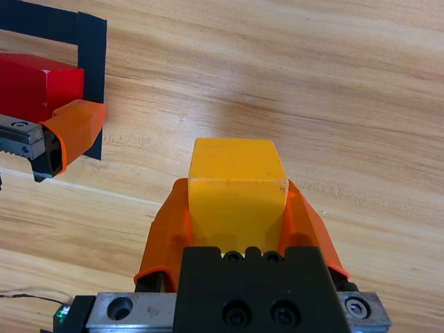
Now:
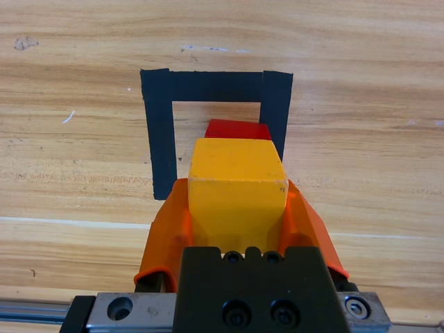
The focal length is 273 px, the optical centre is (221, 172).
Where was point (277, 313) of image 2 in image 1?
on the gripper
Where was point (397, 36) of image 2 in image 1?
[201, 0]
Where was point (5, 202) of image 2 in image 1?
out of view
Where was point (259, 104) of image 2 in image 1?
[76, 47]
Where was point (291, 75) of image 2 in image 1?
[105, 21]
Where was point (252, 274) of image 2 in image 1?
on the gripper
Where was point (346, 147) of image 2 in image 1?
[163, 109]
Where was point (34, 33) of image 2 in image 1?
out of view
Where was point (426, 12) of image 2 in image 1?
out of view
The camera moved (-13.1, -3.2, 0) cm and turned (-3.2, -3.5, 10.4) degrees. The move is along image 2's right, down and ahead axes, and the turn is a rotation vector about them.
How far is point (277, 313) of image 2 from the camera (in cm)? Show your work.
In image 1: it moves with the camera, so can't triangulate
Estimated depth ~ 6.7 cm
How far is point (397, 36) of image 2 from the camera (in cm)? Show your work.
In image 1: (201, 0)
Lens distortion: small
Corrected for the turn = (201, 0) rotated by (3.2, 3.5, -10.4) degrees = (184, -16)
Disparity in x = 184 - 397 = -213 px
Pixels from centre = 184 - 221 = -37 px
Depth = (focal length * move right - pixels from centre * move ahead) / disparity = (273 * (-13.1) - (-37) * 0) / (-213) = (-3576.3 - 0) / (-213) = -3576.3 / (-213) = 16.8 cm
